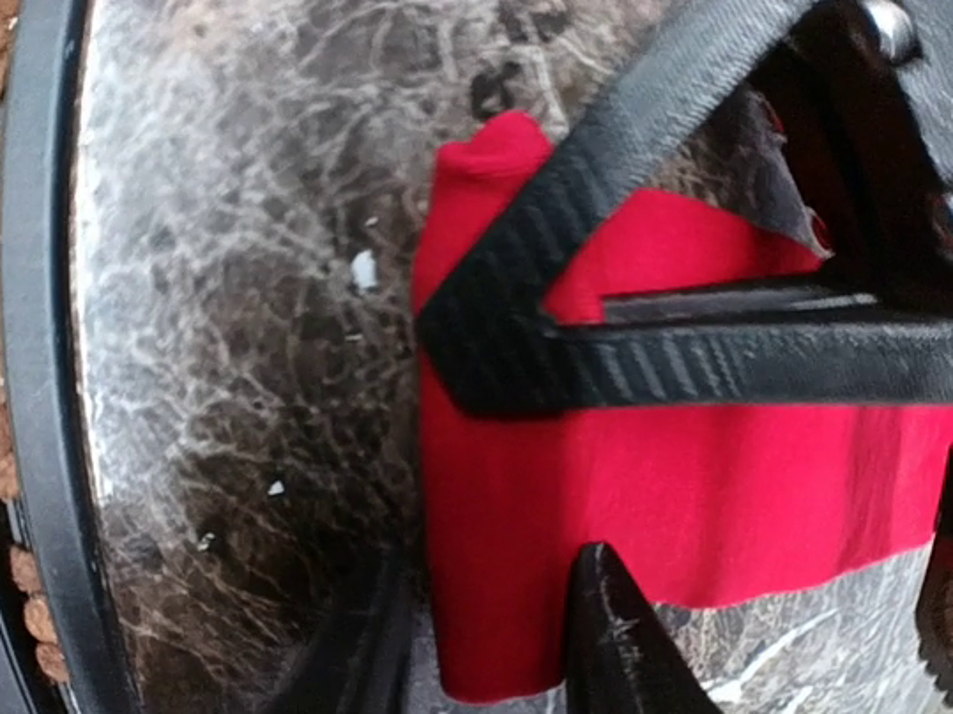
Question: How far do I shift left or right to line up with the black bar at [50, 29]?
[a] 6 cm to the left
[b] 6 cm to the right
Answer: [a] 6 cm to the left

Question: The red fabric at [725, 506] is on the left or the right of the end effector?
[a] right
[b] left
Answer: [a] right

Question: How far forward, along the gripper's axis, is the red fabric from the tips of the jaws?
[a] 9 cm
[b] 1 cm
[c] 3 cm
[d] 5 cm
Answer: [c] 3 cm

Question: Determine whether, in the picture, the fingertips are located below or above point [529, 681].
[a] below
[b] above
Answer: [b] above

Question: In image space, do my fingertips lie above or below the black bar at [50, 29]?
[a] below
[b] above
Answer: [a] below

